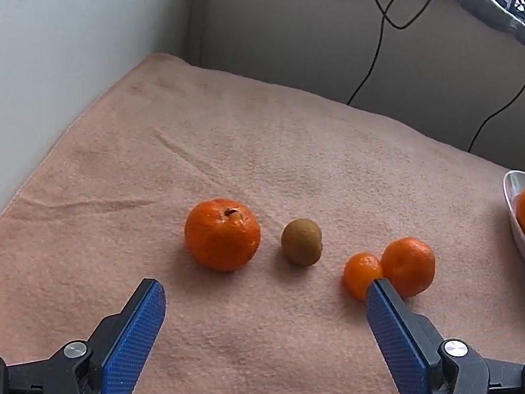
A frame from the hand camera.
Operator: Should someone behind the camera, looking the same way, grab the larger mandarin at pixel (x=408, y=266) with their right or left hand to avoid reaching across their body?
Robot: right
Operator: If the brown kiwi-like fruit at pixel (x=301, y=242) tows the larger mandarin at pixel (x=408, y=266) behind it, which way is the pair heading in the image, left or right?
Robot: left
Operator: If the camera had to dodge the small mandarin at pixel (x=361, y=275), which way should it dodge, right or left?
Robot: left
